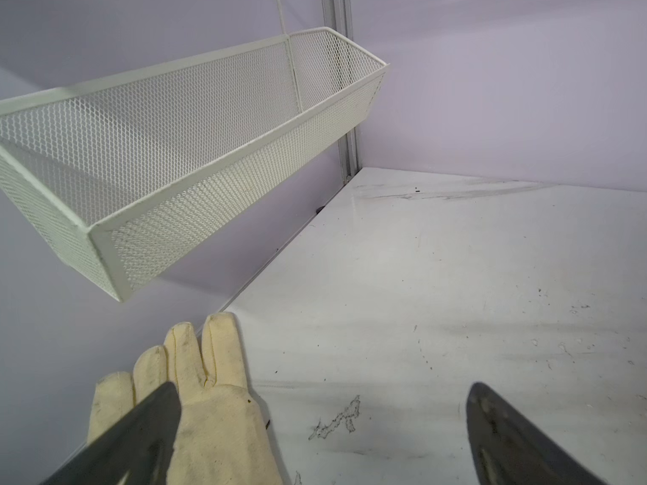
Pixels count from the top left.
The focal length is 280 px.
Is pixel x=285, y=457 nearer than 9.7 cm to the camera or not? No.
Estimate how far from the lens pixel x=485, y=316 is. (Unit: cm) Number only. 26.8
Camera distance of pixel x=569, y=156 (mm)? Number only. 411
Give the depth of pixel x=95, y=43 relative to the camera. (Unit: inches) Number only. 9.0
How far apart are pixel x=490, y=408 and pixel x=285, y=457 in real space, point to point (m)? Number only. 0.180
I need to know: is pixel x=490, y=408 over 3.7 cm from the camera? Yes.
